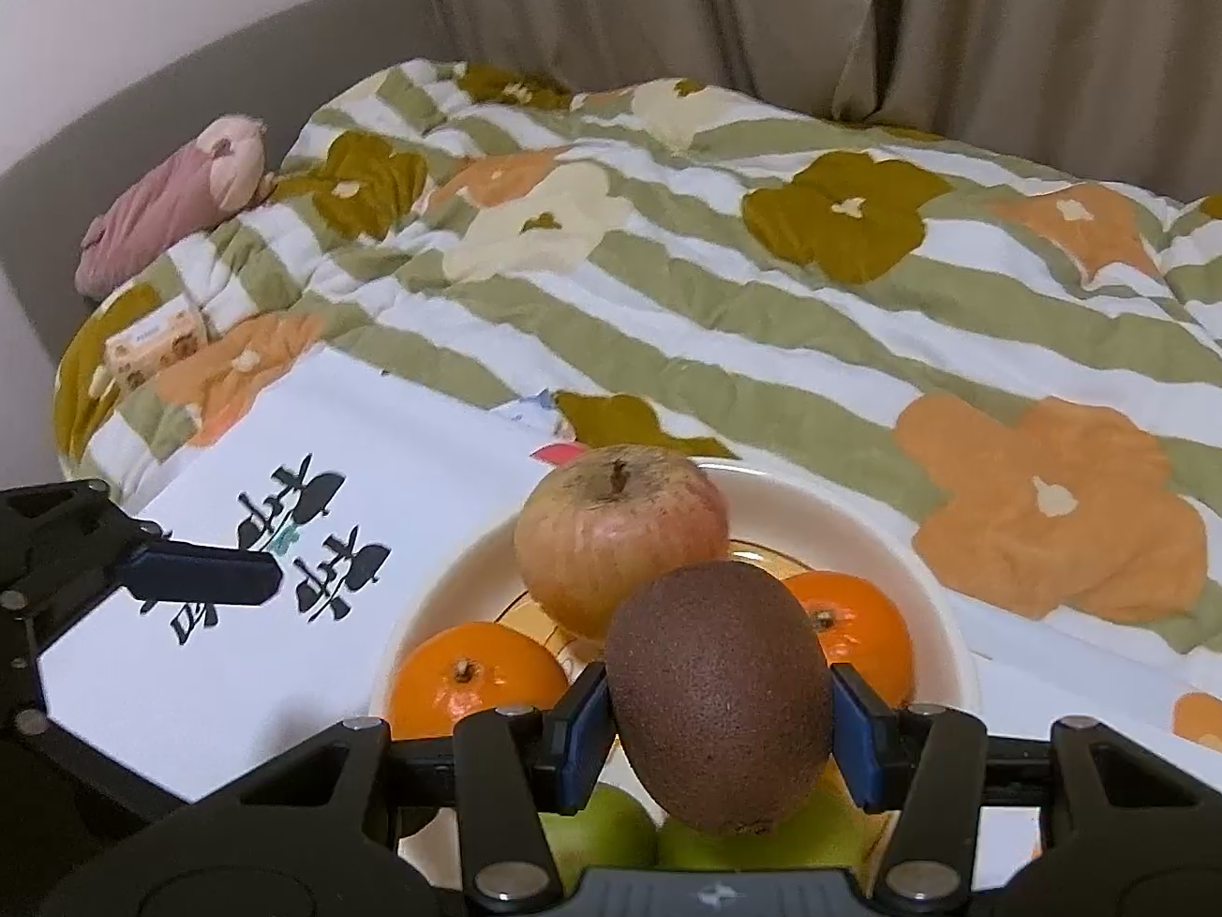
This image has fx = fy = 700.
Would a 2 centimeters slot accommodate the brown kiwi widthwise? no
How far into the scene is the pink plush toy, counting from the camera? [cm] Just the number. 79.2
